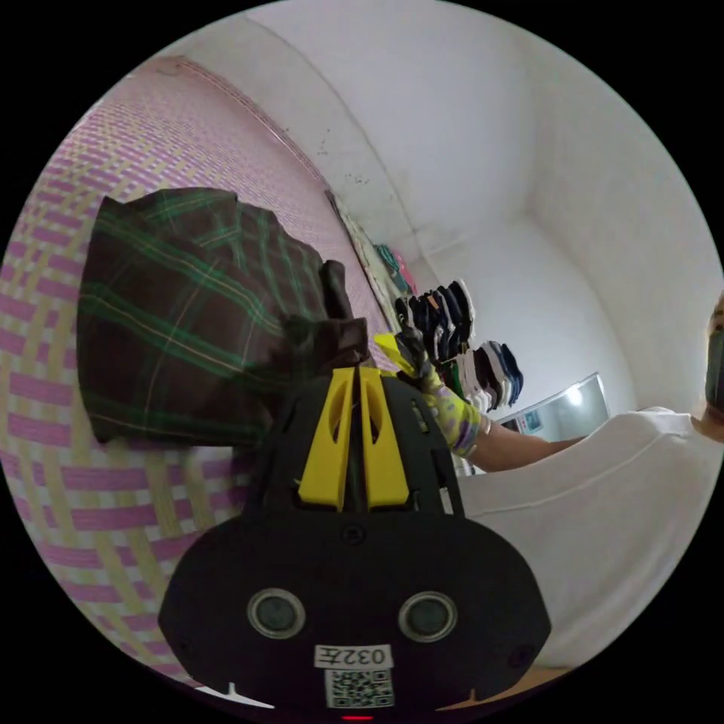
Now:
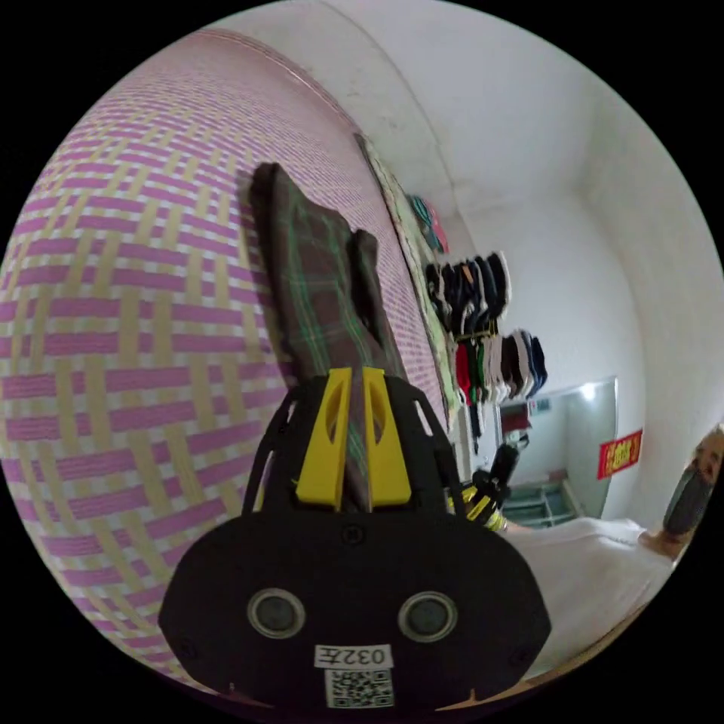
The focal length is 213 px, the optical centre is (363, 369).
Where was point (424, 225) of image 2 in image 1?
[392, 271]
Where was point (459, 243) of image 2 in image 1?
[426, 284]
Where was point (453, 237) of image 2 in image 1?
[420, 279]
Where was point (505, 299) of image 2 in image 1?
[470, 318]
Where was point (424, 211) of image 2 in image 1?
[391, 258]
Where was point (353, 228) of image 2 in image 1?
[324, 260]
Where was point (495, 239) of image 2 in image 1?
[458, 275]
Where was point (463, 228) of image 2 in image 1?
[429, 270]
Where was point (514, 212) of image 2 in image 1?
[473, 247]
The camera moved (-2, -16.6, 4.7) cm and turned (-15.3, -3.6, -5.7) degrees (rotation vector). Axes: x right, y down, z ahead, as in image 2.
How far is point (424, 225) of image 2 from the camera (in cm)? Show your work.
Match in image 1: (392, 271)
Lens distortion: too large to triangulate
Depth ≈ 185.8 cm
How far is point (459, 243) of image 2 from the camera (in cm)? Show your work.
Match in image 1: (426, 284)
Lens distortion: too large to triangulate
Depth ≈ 225.5 cm
